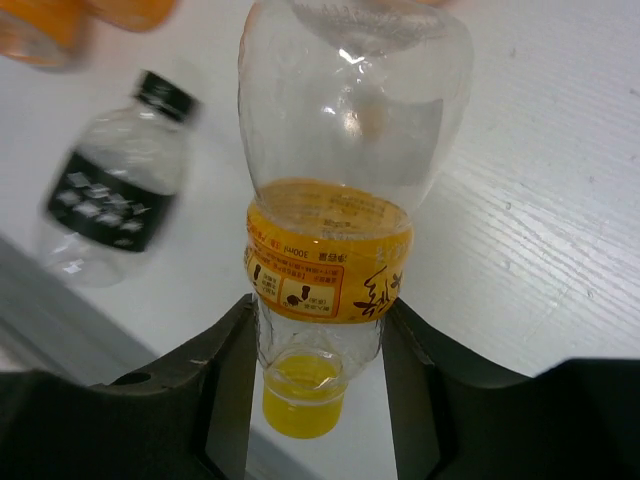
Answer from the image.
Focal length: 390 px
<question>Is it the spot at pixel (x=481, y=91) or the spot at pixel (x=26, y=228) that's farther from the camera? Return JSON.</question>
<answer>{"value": "spot at pixel (x=26, y=228)"}</answer>
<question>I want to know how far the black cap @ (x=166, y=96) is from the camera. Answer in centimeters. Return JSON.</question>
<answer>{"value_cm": 22.5}</answer>
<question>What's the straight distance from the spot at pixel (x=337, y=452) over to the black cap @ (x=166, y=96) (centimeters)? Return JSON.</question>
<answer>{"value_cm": 23.5}</answer>
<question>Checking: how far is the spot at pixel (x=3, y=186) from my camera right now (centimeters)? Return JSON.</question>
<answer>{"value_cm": 31.1}</answer>
